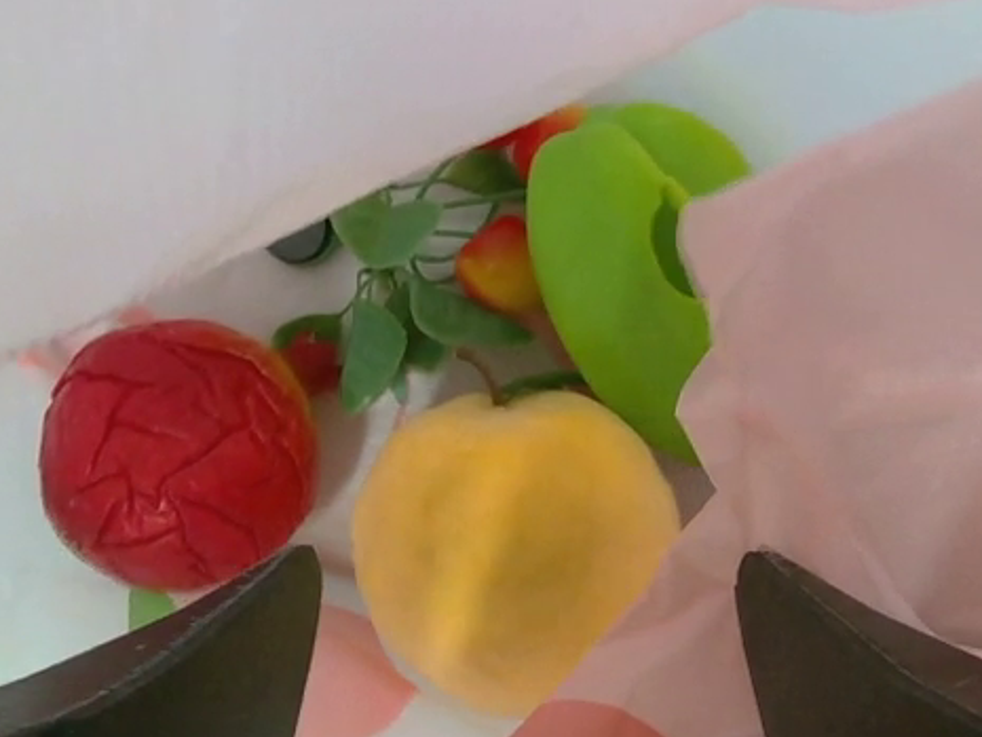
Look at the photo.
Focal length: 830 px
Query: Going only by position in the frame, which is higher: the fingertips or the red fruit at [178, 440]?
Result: The red fruit at [178, 440]
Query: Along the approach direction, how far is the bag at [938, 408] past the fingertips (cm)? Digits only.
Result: 2.8
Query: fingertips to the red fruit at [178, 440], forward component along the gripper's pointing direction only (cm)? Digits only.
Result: 4.3
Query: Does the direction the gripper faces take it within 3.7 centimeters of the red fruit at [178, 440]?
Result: No
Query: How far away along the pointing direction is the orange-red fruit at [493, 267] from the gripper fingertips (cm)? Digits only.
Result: 10.0
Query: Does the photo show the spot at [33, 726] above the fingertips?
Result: No
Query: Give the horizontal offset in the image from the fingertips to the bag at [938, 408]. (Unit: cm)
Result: 7.9 right
